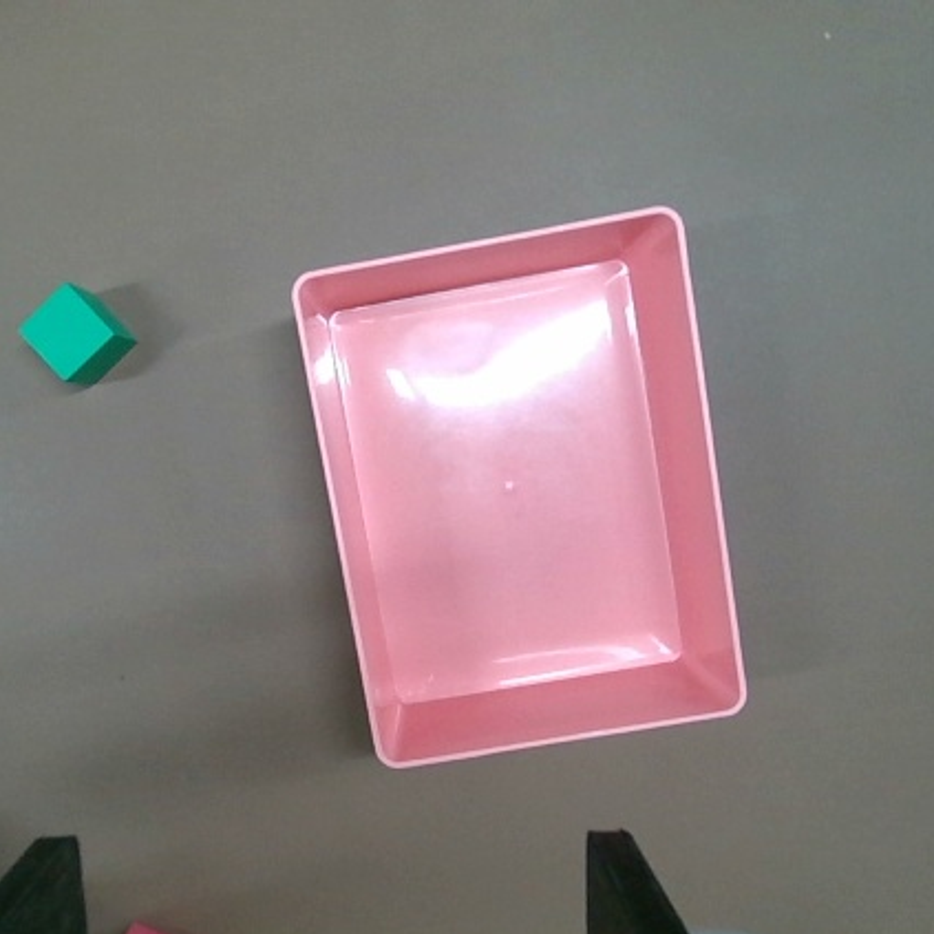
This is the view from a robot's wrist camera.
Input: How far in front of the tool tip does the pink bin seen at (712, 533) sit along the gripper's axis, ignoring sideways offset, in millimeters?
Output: The pink bin seen at (712, 533) is 378 millimeters ahead.
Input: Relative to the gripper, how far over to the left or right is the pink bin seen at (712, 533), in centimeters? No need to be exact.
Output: 22 centimeters right to line up with the pink bin seen at (712, 533).
